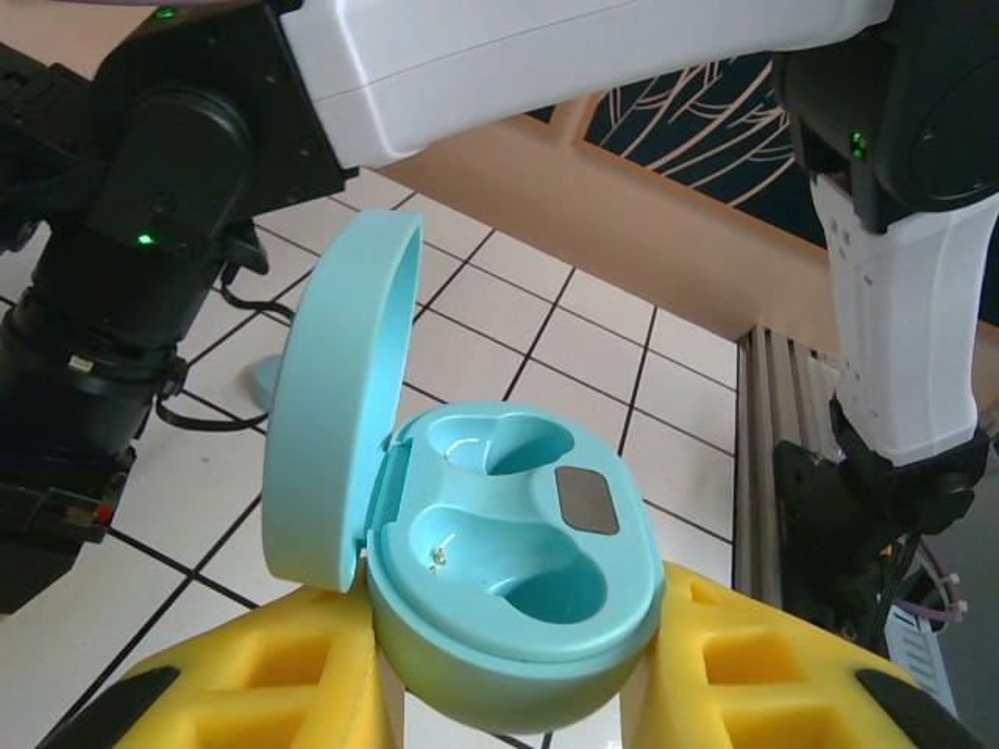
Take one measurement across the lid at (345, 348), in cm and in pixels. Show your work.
True size ≈ 4.7 cm
Edges: (299, 581), (373, 210)
Size in the image = √((373 − 299)² + (581 − 210)²) = 378 px
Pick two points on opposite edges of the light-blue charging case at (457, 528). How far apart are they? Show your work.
True size ≈ 5.5 cm
Edges: (292, 331), (602, 702)
Size in the image = √((602 − 292)² + (702 − 331)²) = 483 px
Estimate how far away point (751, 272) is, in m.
0.702
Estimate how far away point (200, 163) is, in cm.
17.9
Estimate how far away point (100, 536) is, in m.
0.241
